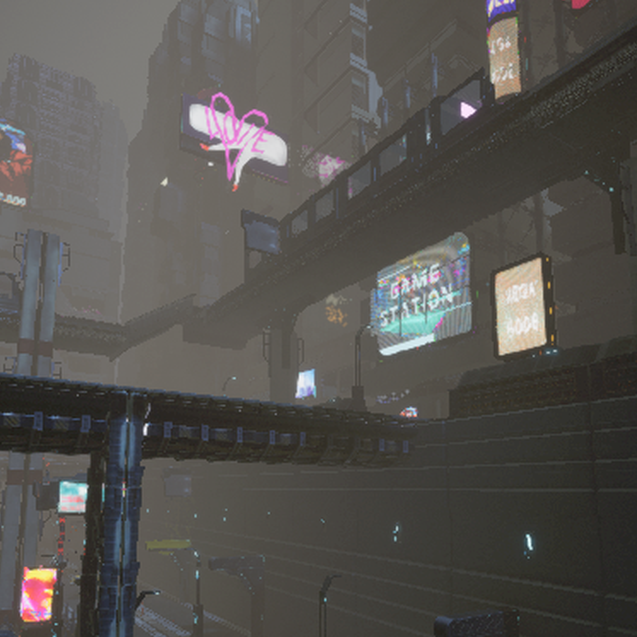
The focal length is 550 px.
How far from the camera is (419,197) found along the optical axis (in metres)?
28.4

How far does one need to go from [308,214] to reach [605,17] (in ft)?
63.8

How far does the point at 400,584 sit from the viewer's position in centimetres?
2273

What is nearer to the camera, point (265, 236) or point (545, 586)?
point (545, 586)

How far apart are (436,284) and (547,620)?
25.4 meters

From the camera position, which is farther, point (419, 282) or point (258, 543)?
point (419, 282)

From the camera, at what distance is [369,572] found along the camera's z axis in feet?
80.1

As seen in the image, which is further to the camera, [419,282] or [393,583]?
[419,282]

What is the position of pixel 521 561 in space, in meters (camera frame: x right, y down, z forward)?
(7.23, 8.70, 18.76)

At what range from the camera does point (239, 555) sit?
3149 cm

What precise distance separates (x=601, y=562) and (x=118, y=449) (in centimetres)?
1564

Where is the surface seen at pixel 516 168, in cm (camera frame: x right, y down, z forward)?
(866, -633, 2625)

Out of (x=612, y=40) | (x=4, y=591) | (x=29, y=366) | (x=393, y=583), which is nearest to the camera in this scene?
(x=612, y=40)

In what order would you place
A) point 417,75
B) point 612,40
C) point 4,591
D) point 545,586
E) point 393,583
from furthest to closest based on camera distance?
1. point 417,75
2. point 4,591
3. point 393,583
4. point 612,40
5. point 545,586

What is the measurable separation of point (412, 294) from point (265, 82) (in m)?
51.5

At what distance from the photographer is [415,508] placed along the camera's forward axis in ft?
75.7

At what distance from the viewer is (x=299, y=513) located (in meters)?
30.2

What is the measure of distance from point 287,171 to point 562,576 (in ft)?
198

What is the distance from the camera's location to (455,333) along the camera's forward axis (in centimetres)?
3718

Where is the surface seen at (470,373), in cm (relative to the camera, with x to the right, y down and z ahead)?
(635, 247, 2341)

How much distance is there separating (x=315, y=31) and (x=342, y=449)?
6380cm

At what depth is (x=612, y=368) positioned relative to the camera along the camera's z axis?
18.2 m

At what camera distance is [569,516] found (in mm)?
17816
